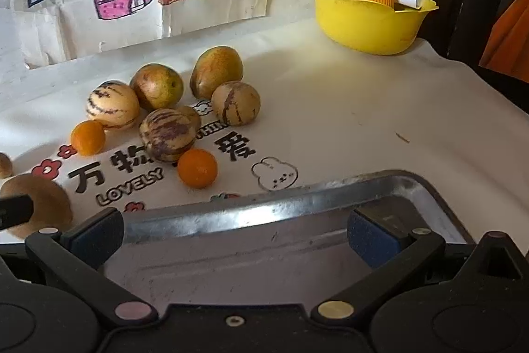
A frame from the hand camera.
Q1. What's the distance between the yellow bowl at 368,27 and the small tan round fruit at 235,102?
Options: 19.3 inches | 9.7 inches
A1. 9.7 inches

Q2. Can I get the width of the small tan round fruit at 235,102?
Options: 4.6 inches | 2.0 inches | 1.3 inches | 3.0 inches
A2. 2.0 inches

